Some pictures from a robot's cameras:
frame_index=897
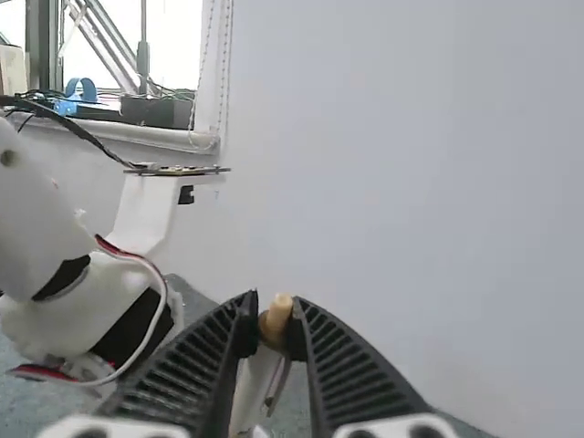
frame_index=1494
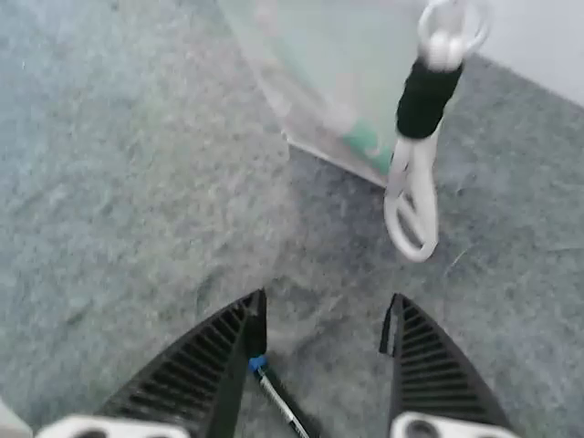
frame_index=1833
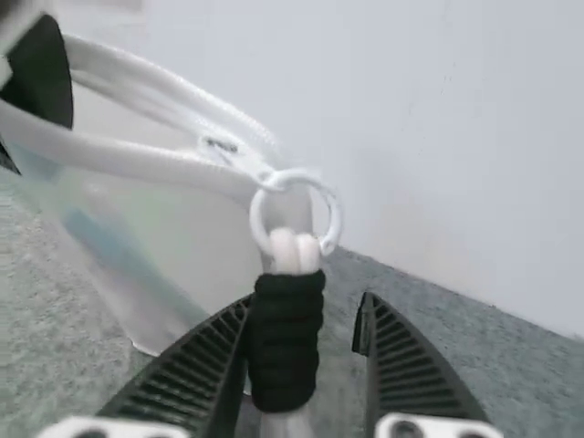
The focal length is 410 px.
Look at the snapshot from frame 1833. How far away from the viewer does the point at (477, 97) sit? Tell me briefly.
Maybe 30.5 cm.
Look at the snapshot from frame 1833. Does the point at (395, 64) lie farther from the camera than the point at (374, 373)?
yes
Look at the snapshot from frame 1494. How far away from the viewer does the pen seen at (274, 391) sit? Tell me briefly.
24.0 cm, roughly.
